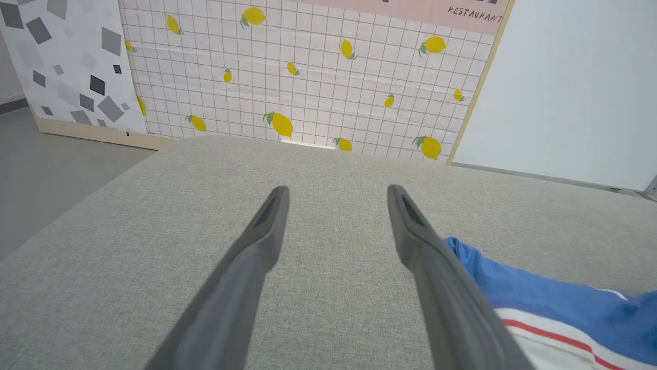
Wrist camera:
Q: what is distance of the spot at (x=369, y=46) to the camera
In m, please.
A: 0.813 m
Q: Quick one: depth of the spot at (x=116, y=128) in m?
A: 1.051 m
Q: Range to the spot at (x=223, y=234) in m?
A: 0.258 m
Q: Depth of the spot at (x=596, y=336) from the viewer in m?
A: 0.180 m
Q: i need the depth for the spot at (x=507, y=42)
In m, please.
A: 0.906 m
Q: How far does the camera sit from the spot at (x=556, y=253) in m?
A: 0.284 m
